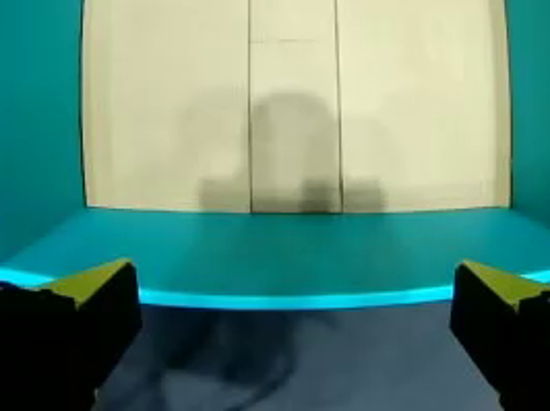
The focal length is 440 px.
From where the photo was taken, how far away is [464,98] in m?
0.315

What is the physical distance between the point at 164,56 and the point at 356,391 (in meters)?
0.340

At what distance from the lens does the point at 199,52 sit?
1.044 feet

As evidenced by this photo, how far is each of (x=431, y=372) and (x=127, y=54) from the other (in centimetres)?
38.8

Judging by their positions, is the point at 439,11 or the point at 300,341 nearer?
the point at 439,11

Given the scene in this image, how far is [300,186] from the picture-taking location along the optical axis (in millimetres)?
336

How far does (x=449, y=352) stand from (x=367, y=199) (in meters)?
0.176

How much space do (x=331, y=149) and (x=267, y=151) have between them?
0.160ft

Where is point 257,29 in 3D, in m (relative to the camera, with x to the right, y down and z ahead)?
(-0.015, -0.132, 0.312)

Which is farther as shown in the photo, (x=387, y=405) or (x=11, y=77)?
(x=387, y=405)

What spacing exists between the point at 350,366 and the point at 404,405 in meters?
0.077

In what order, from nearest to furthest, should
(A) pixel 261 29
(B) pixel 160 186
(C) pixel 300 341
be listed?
(A) pixel 261 29, (B) pixel 160 186, (C) pixel 300 341

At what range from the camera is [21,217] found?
0.255 metres

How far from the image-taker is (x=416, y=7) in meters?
0.301

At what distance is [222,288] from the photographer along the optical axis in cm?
22.2

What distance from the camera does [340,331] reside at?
0.370 metres

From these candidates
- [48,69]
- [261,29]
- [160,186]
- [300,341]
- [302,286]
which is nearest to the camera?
[302,286]

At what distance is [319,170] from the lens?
0.333 m

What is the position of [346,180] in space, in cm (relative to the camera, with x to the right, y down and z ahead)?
(5.4, -1.9, 33.3)

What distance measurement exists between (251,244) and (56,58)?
199mm

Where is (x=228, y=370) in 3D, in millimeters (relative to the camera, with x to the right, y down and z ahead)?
(-45, 155, 386)

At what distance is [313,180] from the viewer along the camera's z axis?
0.334 m
